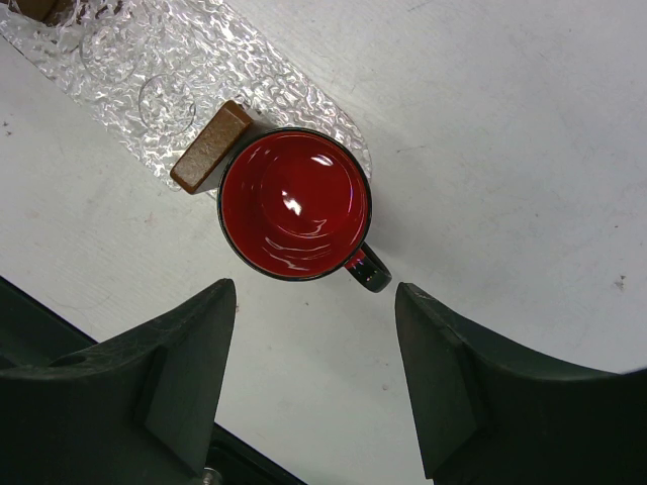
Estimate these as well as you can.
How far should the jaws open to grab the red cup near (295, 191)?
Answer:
8.8 centimetres
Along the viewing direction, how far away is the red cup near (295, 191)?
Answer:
30.4 centimetres
